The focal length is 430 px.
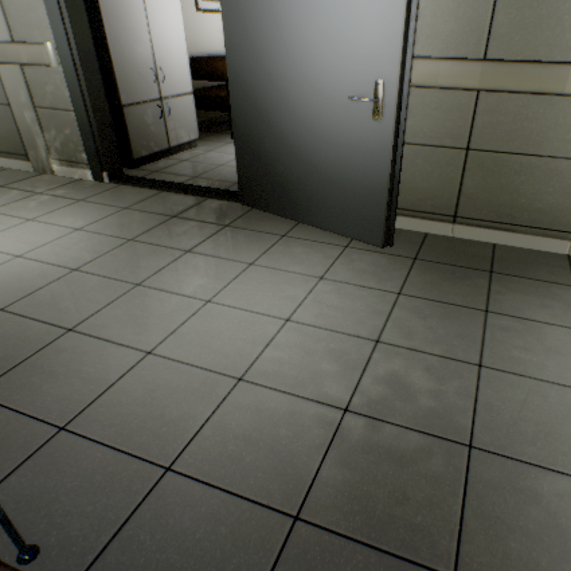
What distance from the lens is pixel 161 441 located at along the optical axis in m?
1.67

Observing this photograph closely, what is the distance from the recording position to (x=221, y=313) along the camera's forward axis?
2411 mm

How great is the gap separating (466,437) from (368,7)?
2.30 m

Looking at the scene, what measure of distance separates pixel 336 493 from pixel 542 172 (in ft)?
8.24

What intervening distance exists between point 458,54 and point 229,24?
1588 mm

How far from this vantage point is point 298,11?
2.72 m

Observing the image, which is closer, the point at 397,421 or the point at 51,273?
the point at 397,421

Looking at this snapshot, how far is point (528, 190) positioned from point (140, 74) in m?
3.98

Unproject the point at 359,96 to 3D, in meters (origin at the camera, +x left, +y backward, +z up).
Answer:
(-0.47, -2.66, 1.16)

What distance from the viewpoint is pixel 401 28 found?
7.67 ft

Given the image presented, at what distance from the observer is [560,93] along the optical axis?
2.48 meters

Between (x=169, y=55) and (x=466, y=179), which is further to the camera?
(x=169, y=55)

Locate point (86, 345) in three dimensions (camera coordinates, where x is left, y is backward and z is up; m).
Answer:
(0.96, -2.21, -0.30)

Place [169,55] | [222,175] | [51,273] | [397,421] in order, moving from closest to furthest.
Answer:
1. [397,421]
2. [51,273]
3. [222,175]
4. [169,55]

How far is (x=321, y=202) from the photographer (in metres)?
3.20

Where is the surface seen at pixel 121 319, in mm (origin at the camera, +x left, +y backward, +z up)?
(868, -2405, -187)

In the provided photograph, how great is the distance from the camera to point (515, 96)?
2.64 metres

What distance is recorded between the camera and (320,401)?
5.91 feet

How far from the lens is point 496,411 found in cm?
169

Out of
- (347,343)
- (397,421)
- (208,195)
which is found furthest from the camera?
(208,195)

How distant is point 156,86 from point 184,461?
4509mm

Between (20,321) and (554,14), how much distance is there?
3408mm

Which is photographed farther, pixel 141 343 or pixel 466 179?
pixel 466 179
